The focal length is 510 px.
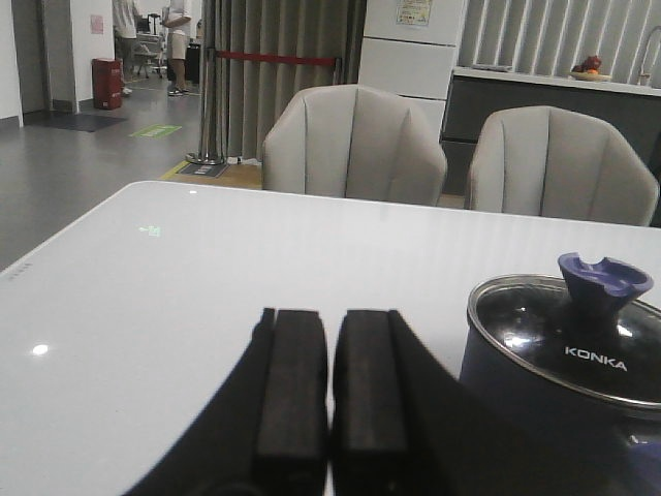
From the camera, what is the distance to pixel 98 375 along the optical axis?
1.331 feet

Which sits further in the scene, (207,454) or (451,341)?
(451,341)

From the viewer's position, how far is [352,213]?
33.37 inches

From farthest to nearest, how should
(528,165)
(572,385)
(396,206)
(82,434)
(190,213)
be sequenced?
1. (528,165)
2. (396,206)
3. (190,213)
4. (82,434)
5. (572,385)

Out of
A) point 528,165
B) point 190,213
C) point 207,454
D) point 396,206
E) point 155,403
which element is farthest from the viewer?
point 528,165

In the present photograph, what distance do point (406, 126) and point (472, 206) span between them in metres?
0.271

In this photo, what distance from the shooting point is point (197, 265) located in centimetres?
60.8

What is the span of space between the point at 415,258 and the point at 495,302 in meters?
0.295

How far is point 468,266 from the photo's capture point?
0.692 meters

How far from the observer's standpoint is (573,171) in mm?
1341

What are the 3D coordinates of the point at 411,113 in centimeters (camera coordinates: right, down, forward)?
(21.2, -29.7, 134.4)

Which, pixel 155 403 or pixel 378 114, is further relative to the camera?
pixel 378 114

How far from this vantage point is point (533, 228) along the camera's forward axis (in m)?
0.868

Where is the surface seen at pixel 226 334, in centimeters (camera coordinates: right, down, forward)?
(-9.9, 10.3, 47.9)

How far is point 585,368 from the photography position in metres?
0.312

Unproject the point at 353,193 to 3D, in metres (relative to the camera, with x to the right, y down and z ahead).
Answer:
(0.061, -0.087, 1.397)

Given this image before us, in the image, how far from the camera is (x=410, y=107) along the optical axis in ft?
4.450

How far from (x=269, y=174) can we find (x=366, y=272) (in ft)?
2.290

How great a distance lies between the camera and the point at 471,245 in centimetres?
76.5

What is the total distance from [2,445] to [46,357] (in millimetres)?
99

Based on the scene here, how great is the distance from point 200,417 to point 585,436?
0.987ft

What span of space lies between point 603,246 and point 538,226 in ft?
0.343
